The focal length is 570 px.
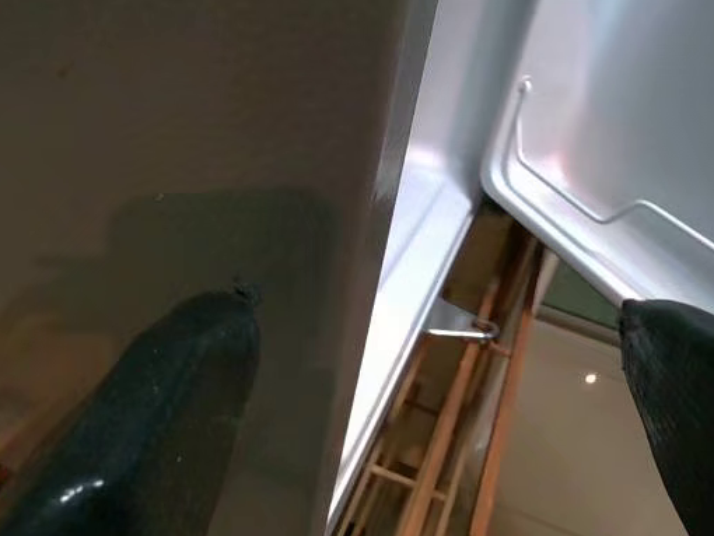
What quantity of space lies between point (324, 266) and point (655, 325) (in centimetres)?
6.1

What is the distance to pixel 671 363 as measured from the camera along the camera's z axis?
0.270ft

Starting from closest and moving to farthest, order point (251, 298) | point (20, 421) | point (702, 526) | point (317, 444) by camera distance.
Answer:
1. point (702, 526)
2. point (251, 298)
3. point (317, 444)
4. point (20, 421)

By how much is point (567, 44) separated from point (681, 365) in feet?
1.218

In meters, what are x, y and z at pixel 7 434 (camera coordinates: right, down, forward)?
(-0.121, 0.058, 0.203)

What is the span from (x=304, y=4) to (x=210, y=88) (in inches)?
0.87

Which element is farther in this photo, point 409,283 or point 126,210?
point 409,283

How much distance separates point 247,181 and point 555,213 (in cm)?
34.6

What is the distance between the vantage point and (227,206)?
0.108 metres

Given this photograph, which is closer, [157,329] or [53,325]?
[157,329]

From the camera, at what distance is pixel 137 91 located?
10.2cm

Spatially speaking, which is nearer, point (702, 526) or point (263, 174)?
point (702, 526)

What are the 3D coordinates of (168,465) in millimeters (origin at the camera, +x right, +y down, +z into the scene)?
(-22, 23, 66)

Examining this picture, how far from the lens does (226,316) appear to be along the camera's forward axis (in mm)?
84

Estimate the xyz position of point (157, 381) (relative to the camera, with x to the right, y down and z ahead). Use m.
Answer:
(-0.024, 0.014, 0.069)

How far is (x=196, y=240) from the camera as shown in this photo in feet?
0.375

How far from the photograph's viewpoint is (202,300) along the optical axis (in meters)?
0.091

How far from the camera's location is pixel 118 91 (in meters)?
0.104

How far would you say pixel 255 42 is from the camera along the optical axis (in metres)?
0.093

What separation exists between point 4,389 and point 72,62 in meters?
0.121

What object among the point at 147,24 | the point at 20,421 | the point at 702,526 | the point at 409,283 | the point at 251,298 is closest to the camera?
the point at 702,526

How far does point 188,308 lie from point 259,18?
1.85 inches

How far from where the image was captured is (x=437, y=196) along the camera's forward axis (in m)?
0.447
